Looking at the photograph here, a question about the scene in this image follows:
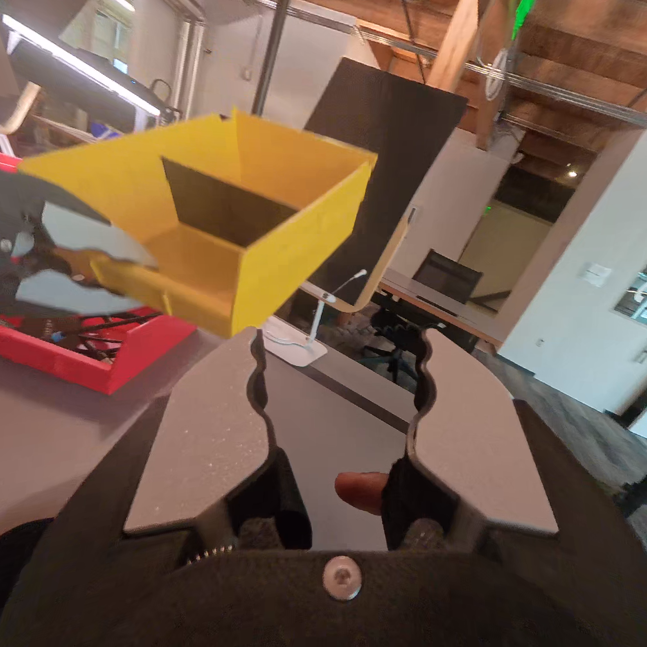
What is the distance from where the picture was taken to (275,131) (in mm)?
458

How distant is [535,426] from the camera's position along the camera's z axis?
0.077 m

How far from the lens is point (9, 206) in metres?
0.232

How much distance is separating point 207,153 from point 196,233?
106 millimetres

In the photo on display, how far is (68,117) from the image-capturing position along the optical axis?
17.327 ft

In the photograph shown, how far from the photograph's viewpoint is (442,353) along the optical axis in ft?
0.350

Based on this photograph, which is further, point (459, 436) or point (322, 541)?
point (322, 541)

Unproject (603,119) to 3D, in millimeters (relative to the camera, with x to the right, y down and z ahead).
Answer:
(3850, -2756, 4548)

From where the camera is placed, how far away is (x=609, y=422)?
3735 millimetres

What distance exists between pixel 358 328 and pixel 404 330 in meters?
1.425

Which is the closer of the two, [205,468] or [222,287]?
[205,468]

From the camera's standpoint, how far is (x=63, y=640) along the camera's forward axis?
4.5 cm

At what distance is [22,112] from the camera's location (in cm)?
101.4

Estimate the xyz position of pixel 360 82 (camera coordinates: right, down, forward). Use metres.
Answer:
(0.080, -0.484, 0.714)

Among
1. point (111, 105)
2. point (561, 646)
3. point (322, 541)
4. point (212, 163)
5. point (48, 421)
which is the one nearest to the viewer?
point (561, 646)

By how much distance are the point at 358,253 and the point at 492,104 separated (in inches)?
211.83

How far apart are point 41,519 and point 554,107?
22.758ft

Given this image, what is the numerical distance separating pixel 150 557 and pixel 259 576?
0.021 m

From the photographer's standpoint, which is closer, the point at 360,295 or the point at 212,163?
the point at 212,163

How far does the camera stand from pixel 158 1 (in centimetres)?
503.9

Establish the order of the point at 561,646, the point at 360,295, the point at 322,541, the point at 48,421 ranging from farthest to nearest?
the point at 360,295 → the point at 48,421 → the point at 322,541 → the point at 561,646

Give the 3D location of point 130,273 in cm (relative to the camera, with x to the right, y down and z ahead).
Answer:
(-15.5, -3.8, 28.3)

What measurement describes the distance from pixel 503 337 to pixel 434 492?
1978 millimetres
